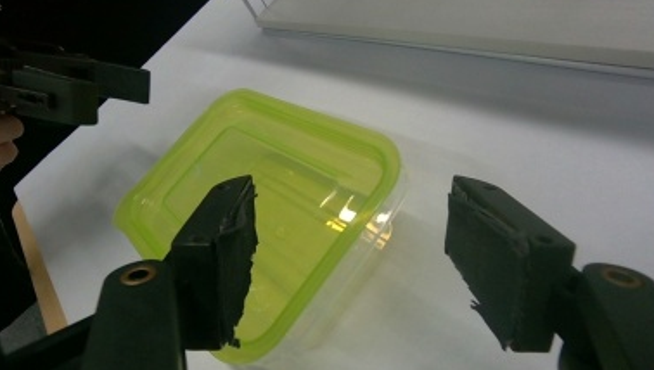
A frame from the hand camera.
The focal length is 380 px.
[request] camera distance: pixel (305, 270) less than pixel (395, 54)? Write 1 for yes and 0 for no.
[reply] 1
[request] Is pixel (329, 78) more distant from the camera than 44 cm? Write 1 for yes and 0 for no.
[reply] 0
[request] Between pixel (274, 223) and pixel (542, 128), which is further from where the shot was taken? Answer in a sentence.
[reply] Pixel (274, 223) is the more distant one.
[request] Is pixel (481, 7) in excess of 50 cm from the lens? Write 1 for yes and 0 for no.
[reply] 0
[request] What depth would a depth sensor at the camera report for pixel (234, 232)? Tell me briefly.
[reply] Roughly 8.0 cm.
